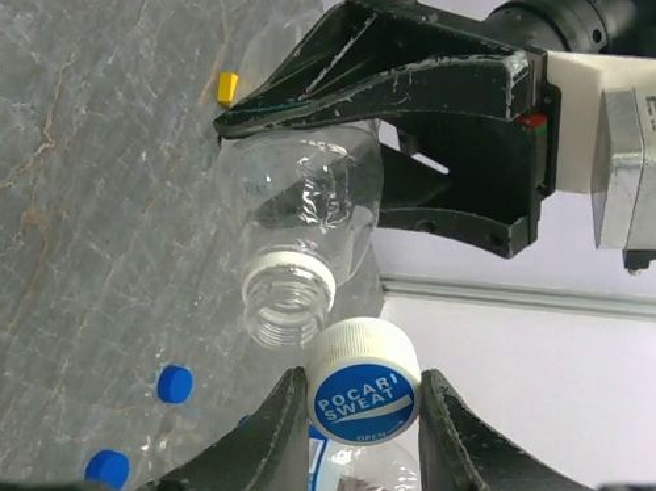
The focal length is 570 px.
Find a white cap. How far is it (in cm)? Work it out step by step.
Pixel: (362, 359)
Endpoints: (362, 318), (362, 444)
Apparent size = 444 - 318 = 126 px
Real size ≈ 3.1 cm
Depth = focal length × real size / apparent size = 570 × 3.1 / 126 = 14.0 cm
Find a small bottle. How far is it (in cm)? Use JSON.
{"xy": [296, 176], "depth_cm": 19.7}
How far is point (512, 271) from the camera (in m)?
0.99
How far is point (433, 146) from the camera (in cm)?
25.7
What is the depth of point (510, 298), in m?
1.01
